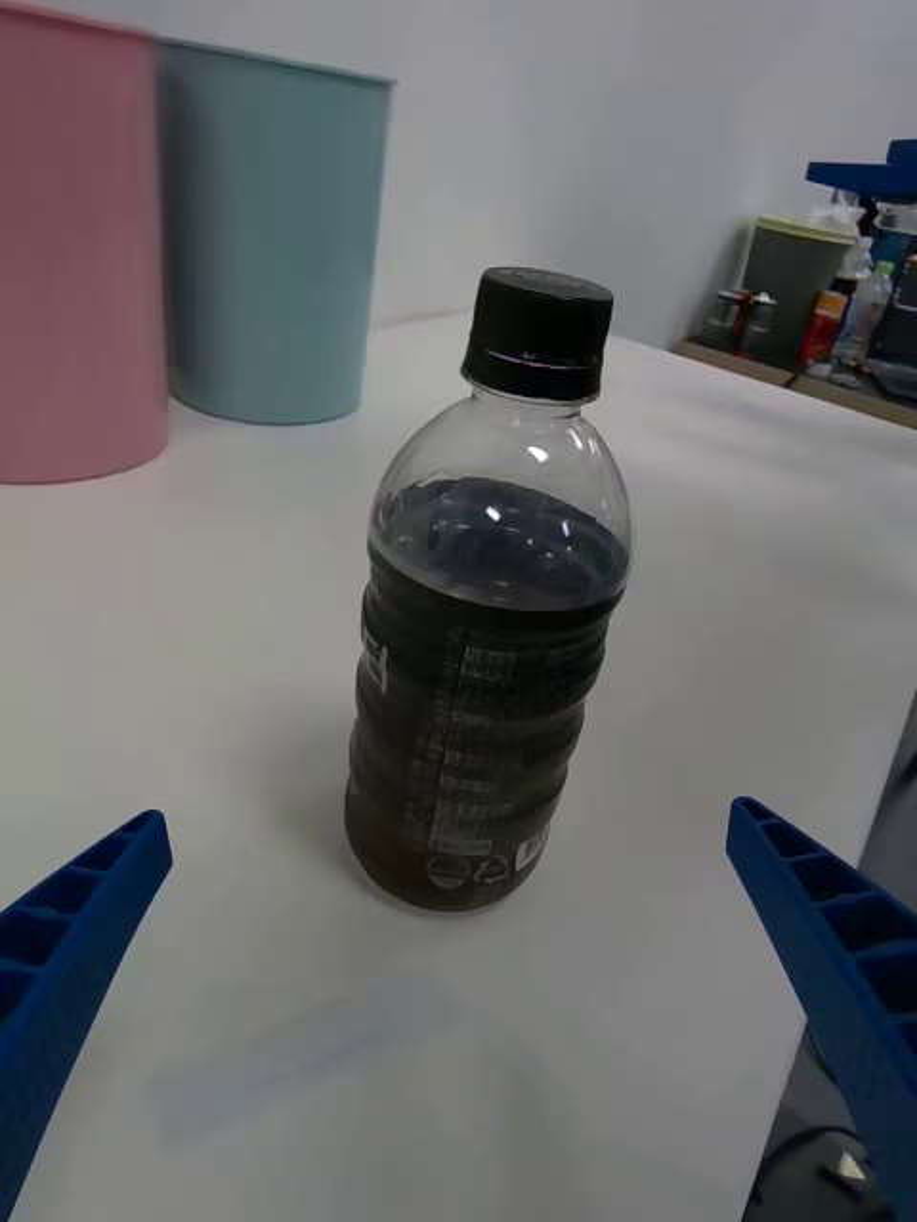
In camera coordinates, the light blue bin seen at x=268, y=239 has a depth of 482 mm.
Of the PET bottle and the pink bin seen at x=65, y=251, the one with the larger depth is the pink bin.
The real-world width of the PET bottle is close to 64 mm.
